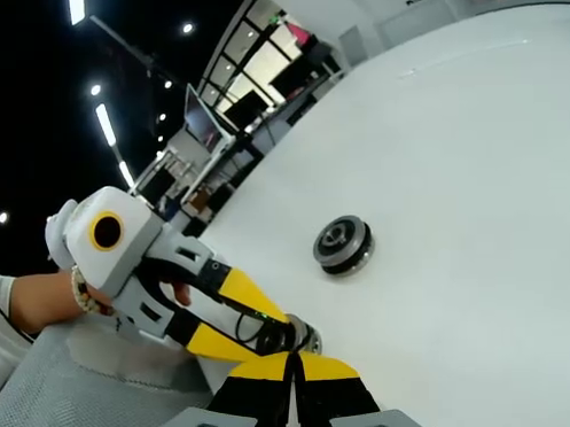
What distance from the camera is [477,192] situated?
4.69 inches

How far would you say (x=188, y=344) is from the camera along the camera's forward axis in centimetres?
12.2

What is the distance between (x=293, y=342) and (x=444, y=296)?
85mm

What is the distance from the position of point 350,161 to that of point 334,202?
7.4 cm

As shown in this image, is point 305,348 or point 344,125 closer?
point 305,348

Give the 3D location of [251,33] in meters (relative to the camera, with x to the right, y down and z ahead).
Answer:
(-0.506, -2.624, 2.804)

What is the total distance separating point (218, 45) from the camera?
10.195 feet

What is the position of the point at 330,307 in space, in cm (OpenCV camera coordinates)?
(3.0, 6.1, 14.8)

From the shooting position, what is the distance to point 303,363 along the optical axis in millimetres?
85

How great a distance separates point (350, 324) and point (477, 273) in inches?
3.05

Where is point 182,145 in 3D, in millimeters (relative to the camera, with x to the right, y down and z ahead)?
(-2164, -1469, 4700)

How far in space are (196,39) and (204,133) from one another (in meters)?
3.061

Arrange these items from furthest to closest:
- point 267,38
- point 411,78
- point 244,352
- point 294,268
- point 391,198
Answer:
point 267,38
point 411,78
point 294,268
point 391,198
point 244,352

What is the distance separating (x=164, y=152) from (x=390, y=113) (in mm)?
5178

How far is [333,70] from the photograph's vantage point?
7.051 ft

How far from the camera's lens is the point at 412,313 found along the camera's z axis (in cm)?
10.4

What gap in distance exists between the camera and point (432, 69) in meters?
0.323

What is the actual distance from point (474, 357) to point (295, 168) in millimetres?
391

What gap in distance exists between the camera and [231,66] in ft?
11.411

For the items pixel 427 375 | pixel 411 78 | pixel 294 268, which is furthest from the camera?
pixel 411 78

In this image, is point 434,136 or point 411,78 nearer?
point 434,136

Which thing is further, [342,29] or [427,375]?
[342,29]

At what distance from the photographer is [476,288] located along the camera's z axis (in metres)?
0.085
